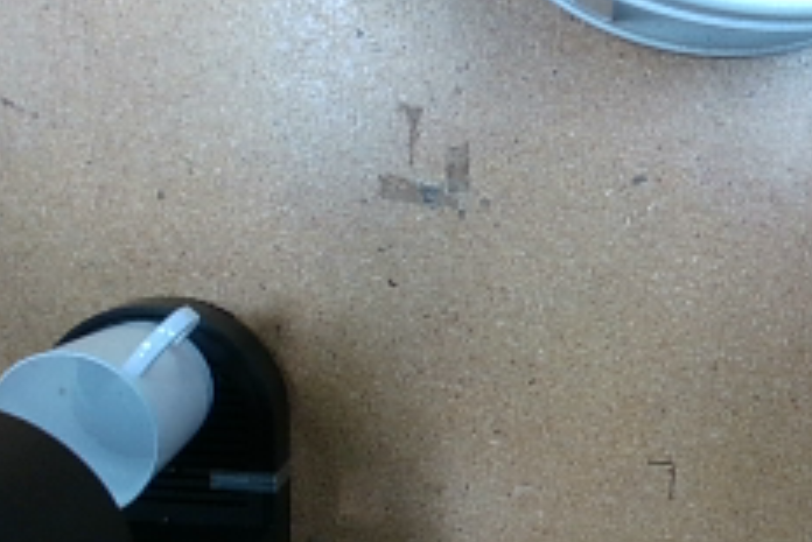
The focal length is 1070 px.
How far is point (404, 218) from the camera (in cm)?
53.2
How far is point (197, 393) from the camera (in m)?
0.503
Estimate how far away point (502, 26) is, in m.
0.511
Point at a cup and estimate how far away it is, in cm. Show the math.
Position in the image: (124, 393)
Opposite edges: (74, 341), (184, 443)
Size in pixels = √((184 − 74)² + (443 − 341)²) = 150 px
True size ≈ 6.5 cm
Distance from the camera = focal length × true size ÷ size in pixels = 1070 × 6.5 ÷ 150 = 46.4 cm
